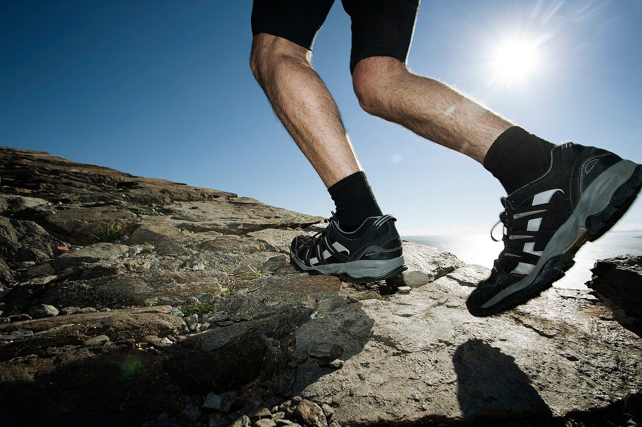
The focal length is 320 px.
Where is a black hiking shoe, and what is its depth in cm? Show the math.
Location: (352, 251)
Opposite edges: (289, 253), (401, 250)
Size in the image = √((401 - 289)² + (253 - 250)²) = 112 px
True size ≈ 23.1 cm
Distance = focal length · true size / size in the image = 320 · 23.1 / 112 = 66.0 cm
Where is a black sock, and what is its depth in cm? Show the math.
Location: (517, 158)
Opposite edges: (486, 169), (554, 145)
Size in the image = √((554 - 486)² + (169 - 145)²) = 72 px
True size ≈ 12.3 cm
Distance = focal length · true size / size in the image = 320 · 12.3 / 72 = 54.7 cm
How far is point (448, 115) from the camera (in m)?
0.59
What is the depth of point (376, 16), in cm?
72.6
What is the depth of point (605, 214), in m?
0.48
